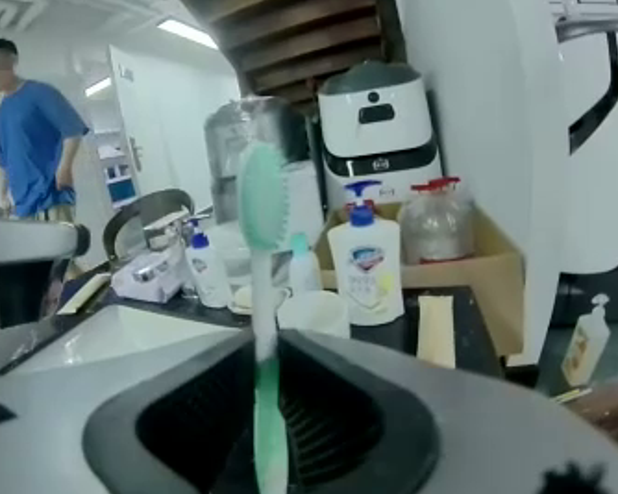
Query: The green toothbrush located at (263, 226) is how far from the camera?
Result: 0.3 feet
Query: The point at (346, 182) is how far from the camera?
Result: 4.2 feet
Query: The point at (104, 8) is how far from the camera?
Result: 4.8 feet
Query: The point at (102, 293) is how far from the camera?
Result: 2.0 feet
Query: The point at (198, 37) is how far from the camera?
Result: 8.3 feet
